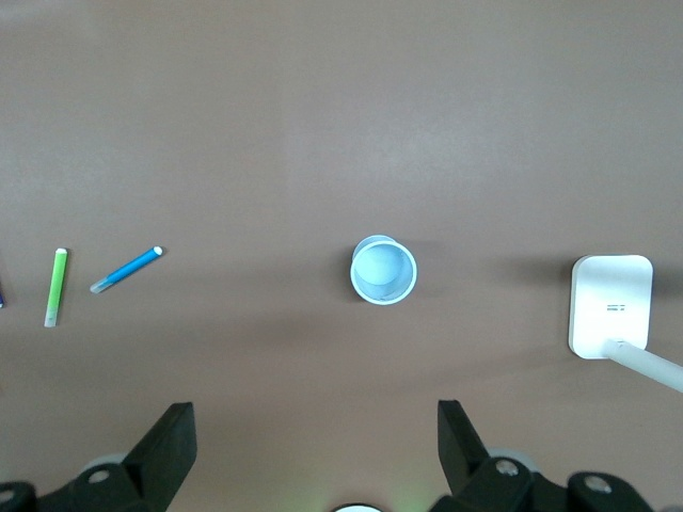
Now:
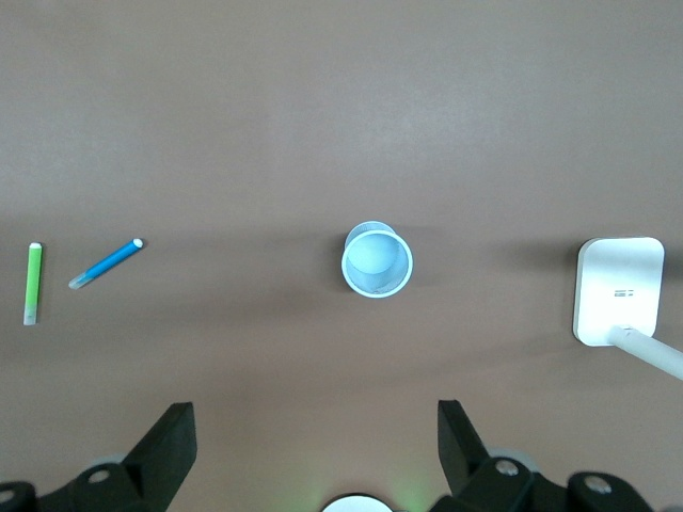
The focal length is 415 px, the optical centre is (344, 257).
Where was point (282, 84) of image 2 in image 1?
[298, 108]
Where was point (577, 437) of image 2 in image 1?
[575, 450]
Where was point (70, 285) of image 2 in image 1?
[92, 289]
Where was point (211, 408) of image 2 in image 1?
[219, 413]
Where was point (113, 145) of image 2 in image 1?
[140, 159]
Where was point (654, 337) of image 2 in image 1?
[647, 350]
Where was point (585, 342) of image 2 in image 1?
[580, 355]
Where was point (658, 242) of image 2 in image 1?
[647, 260]
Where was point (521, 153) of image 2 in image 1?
[517, 174]
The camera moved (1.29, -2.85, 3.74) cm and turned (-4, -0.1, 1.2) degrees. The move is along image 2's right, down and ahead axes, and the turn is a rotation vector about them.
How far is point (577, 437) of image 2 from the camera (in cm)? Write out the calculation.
In image 1: (575, 450)
Lens distortion: small
With the camera's turn undone = (575, 450) rotated by (4, 0.1, -1.2) degrees = (573, 411)
Disparity in y = 411 - 437 = -26 px
Pixels from centre = 411 - 257 = 154 px
Depth = (focal length * move down - pixels from centre * move ahead) / disparity = (415 * (-2.85) - 154 * 3.74) / (-26) = (-1182.75 - 575.96) / (-26) = -1758.71 / (-26) = 67.6 cm
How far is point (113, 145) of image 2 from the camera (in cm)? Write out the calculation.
In image 1: (140, 159)
Lens distortion: small
With the camera's turn undone = (140, 159) rotated by (4, 0.1, -1.2) degrees = (135, 132)
Disparity in x = 135 - 113 = 22 px
Pixels from centre = 135 - 344 = -209 px
Depth = (focal length * move right - pixels from centre * move ahead) / disparity = (415 * 1.29 - (-209) * 3.74) / 22 = (535.35 - (-781.66)) / 22 = 1317.01 / 22 = 59.9 cm
